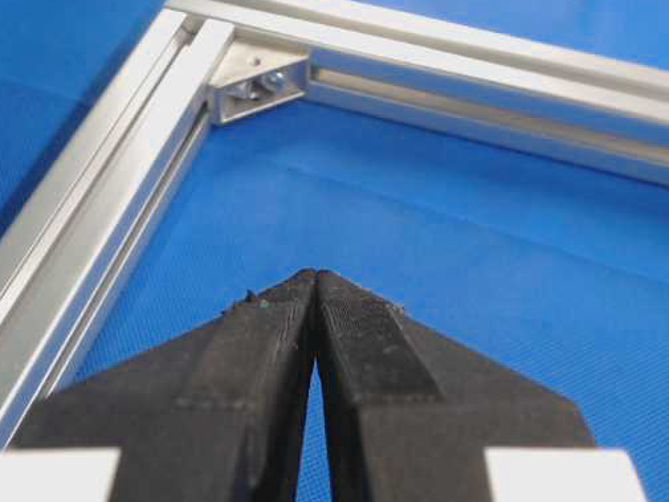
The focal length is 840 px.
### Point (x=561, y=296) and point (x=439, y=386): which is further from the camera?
point (x=561, y=296)

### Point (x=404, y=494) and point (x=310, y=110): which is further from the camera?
point (x=310, y=110)

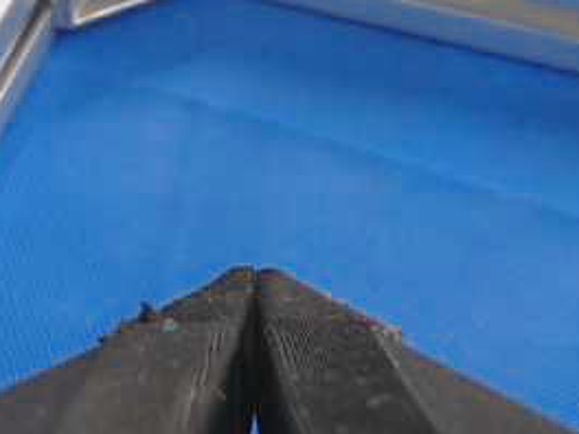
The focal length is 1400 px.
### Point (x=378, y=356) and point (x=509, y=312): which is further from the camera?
point (x=509, y=312)

